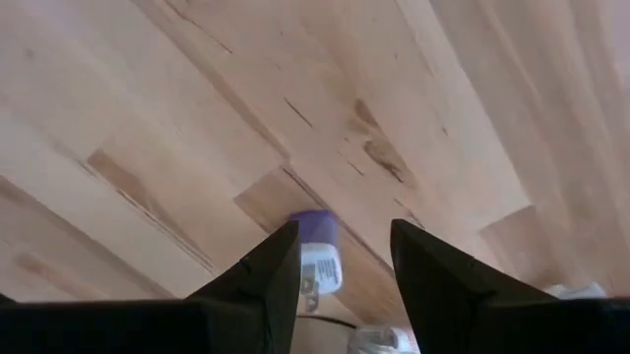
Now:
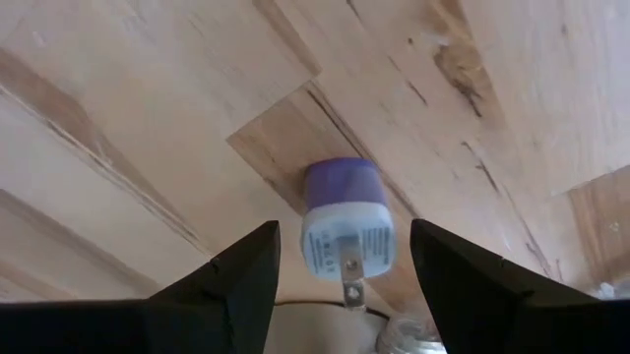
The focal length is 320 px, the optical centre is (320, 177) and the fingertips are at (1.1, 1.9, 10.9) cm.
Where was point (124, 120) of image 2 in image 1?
[167, 189]
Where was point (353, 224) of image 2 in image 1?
[314, 256]
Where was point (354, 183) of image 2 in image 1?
[318, 227]
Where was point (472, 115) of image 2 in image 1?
[397, 181]
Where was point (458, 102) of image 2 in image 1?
[384, 174]
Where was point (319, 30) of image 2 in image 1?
[287, 134]
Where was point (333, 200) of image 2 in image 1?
[301, 240]
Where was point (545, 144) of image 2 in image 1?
[451, 198]
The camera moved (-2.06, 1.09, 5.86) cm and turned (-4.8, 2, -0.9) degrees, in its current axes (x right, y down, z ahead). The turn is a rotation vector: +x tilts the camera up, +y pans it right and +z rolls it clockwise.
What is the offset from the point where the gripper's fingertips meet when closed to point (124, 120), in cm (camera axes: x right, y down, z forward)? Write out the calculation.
In image 1: (167, 189)
Lens distortion: small
Without the rotation = (167, 189) rotated by (4.8, -2, 0.9) degrees = (153, 160)
Shift in y = 160 - 120 = 40 px
Pixels from centre = 160 - 177 = -17 px
Depth = (focal length * move down - pixels from centre * move ahead) / shift = (320 * 1.09 - (-17) * 5.86) / 40 = (348.8 - (-99.62)) / 40 = 448.42 / 40 = 11.2 cm
Right of the camera = (x - centre x) * depth / focal length = (124 - 320) * 11.2 / 320 = -6.9 cm
Down from the camera = (y - centre y) * depth / focal length = (120 - 177) * 11.2 / 320 = -2.0 cm
Offset = (right, down, depth) - fingertips = (-6.9, -2.0, 11.2) - (1.1, 1.9, 10.9) = (-8.0, -3.9, 0.3) cm
Between the fingers? no
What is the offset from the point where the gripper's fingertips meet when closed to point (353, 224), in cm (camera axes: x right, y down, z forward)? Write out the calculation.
In image 1: (314, 256)
Lens distortion: small
Without the rotation = (314, 256) rotated by (4.8, -2, 0.9) degrees = (302, 228)
Shift in x = 302 - 353 = -51 px
Pixels from centre = 302 - 320 = -18 px
Depth = (focal length * move right - pixels from centre * move ahead) / shift = (320 * (-2.06) - (-18) * 5.86) / (-51) = (-659.2 - (-105.48)) / (-51) = -553.72 / (-51) = 10.9 cm
Right of the camera = (x - centre x) * depth / focal length = (353 - 320) * 10.9 / 320 = 1.1 cm
Down from the camera = (y - centre y) * depth / focal length = (224 - 177) * 10.9 / 320 = 1.6 cm
Offset = (right, down, depth) - fingertips = (1.1, 1.6, 10.9) - (1.1, 1.9, 10.9) = (0.0, -0.3, 0.0) cm
Between the fingers? yes
